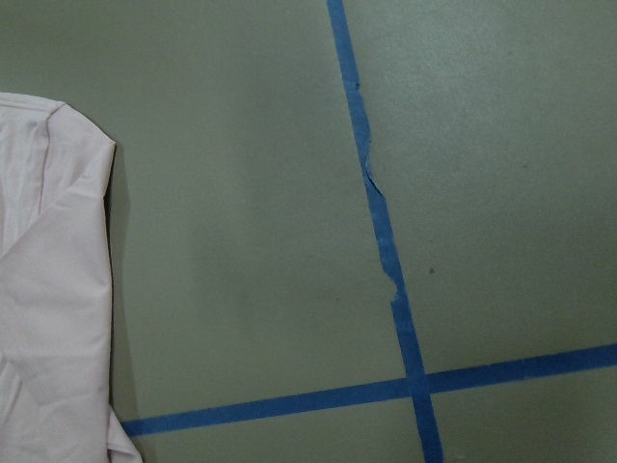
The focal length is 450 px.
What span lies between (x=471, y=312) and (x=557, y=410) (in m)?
0.060

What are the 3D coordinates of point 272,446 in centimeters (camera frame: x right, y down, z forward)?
(-2.1, 12.2, 25.2)

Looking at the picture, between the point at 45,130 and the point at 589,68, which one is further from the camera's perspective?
the point at 45,130

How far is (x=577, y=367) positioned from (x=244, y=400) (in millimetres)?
178

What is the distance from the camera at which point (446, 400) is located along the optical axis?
0.755 feet

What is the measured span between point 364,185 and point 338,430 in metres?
0.138

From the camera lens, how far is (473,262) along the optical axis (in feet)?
0.781

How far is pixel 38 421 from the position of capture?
29.7cm

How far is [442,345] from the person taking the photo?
23.5cm

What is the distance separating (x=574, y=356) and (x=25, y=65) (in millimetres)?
435

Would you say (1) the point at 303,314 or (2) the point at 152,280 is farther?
(2) the point at 152,280

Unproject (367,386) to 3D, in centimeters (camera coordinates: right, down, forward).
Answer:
(3.2, 8.5, 24.3)

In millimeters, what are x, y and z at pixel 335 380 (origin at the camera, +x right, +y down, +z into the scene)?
(15, 84, 248)

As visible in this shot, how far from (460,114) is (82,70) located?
0.281 meters

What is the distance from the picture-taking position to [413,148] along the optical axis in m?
0.258

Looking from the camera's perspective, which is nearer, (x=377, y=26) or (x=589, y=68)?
(x=589, y=68)

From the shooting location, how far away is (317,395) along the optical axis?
0.249 m

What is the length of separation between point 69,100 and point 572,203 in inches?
13.72

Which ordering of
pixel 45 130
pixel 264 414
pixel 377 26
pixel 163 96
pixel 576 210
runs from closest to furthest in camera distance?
pixel 576 210
pixel 264 414
pixel 377 26
pixel 163 96
pixel 45 130

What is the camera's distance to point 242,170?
0.944 feet

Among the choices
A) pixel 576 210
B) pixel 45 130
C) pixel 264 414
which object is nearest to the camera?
pixel 576 210

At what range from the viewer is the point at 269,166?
0.928 ft

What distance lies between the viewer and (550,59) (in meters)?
0.244
